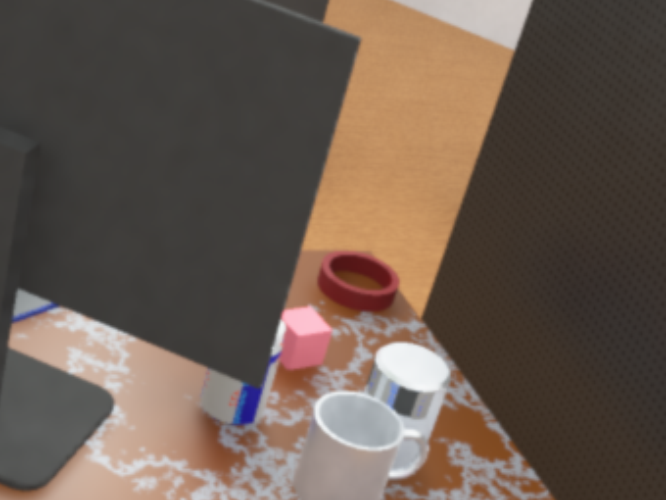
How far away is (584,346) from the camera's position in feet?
4.887

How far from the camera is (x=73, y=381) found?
129.0cm

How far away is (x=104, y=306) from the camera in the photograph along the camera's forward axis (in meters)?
1.146

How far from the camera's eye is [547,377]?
154.9cm

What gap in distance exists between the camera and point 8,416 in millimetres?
1220

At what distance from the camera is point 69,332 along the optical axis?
1.374 m

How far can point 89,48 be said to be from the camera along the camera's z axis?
1.053 m

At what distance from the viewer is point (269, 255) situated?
1077 millimetres

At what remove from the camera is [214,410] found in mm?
1301
